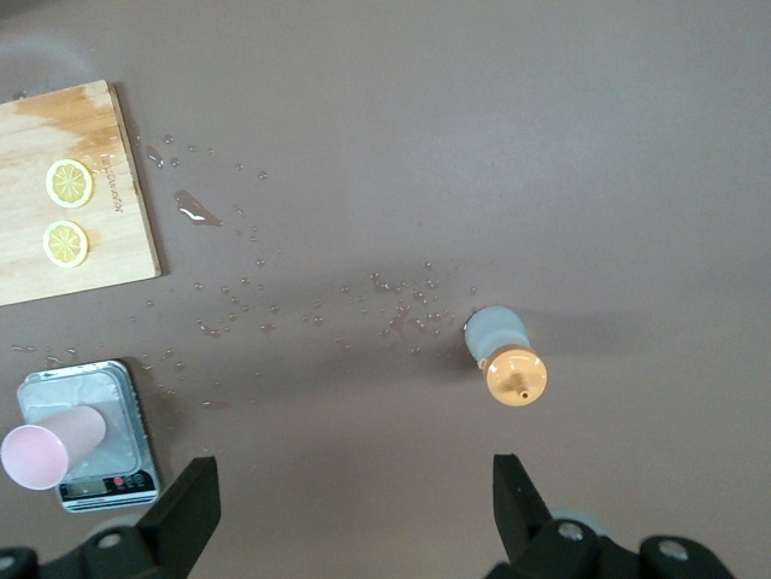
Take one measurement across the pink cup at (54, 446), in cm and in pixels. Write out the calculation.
Actual size: about 6.7 cm
Endpoints: (45, 419), (64, 474)
Apparent size = sqrt((64 - 45)^2 + (474 - 419)^2) = 58 px
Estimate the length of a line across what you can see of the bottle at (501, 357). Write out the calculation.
Actual size: about 5.0 cm
Endpoints: (481, 368), (529, 344)
Apparent size = sqrt((529 - 481)^2 + (368 - 344)^2) = 54 px
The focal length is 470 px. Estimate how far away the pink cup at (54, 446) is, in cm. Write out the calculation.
Depth = focal length * actual size / apparent size = 470 * 6.7 / 58 = 54.3 cm
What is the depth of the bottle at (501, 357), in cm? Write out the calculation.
Depth = focal length * actual size / apparent size = 470 * 5.0 / 54 = 43.5 cm
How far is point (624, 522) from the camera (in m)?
0.595
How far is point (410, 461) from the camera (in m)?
0.608
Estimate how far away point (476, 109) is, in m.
0.529
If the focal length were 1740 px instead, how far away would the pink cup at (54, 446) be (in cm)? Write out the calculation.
Depth = focal length * actual size / apparent size = 1740 * 6.7 / 58 = 201.0 cm
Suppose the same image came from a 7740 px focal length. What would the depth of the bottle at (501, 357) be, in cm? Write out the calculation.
Depth = focal length * actual size / apparent size = 7740 * 5.0 / 54 = 716.7 cm
